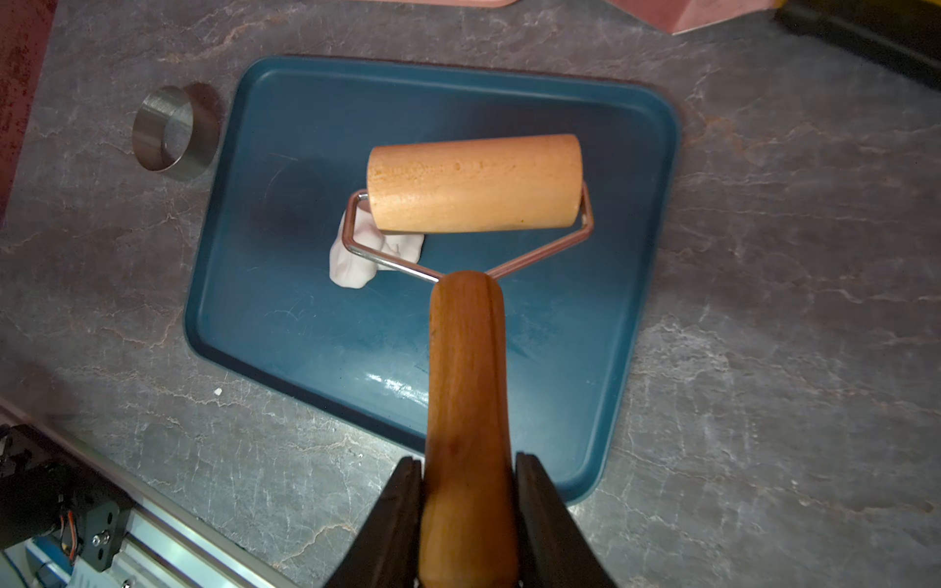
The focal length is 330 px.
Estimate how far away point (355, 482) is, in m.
0.270
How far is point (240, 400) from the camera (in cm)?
30.8
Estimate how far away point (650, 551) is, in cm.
21.4
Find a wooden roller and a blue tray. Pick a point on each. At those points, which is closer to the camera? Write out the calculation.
Wooden roller: pixel (488, 184), depth ~ 14.2 cm
Blue tray: pixel (334, 346), depth ~ 27.8 cm
Compare the depths: 14.2 < 27.8
Closer to the camera: wooden roller
